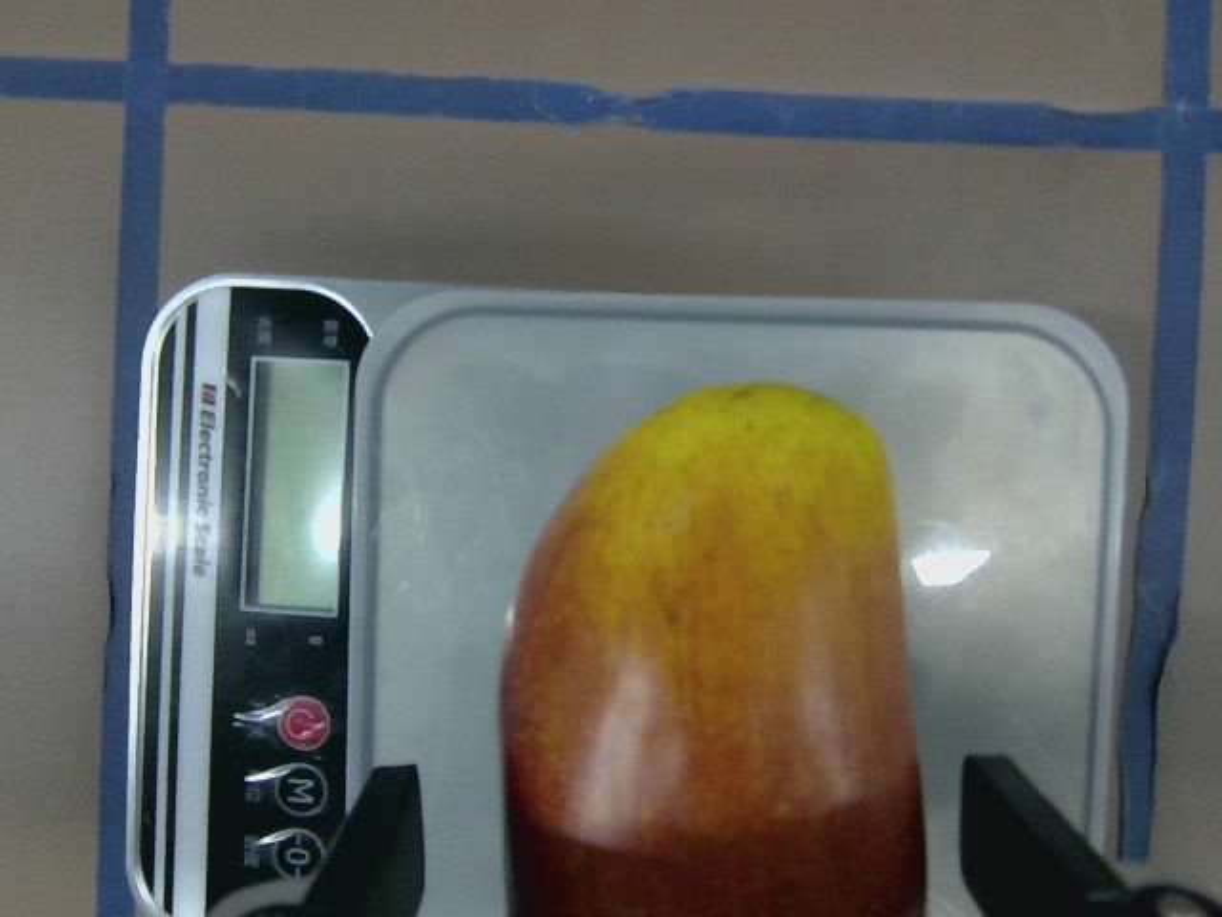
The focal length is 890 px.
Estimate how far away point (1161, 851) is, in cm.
20.5
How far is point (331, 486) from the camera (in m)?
0.185
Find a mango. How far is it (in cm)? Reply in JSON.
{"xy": [718, 648], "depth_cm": 12.0}
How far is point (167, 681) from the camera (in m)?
0.188
